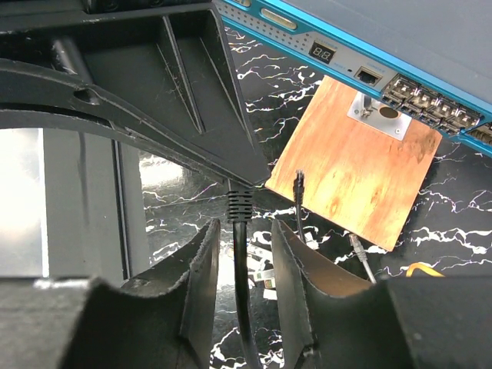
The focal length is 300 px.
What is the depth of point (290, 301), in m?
0.084
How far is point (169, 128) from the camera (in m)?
0.124
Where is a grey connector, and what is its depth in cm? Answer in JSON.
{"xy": [356, 244], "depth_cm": 47.0}
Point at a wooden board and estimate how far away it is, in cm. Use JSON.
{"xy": [364, 174], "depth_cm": 48.6}
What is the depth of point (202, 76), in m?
0.134
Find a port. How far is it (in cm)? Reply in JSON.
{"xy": [364, 74], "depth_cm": 20.7}
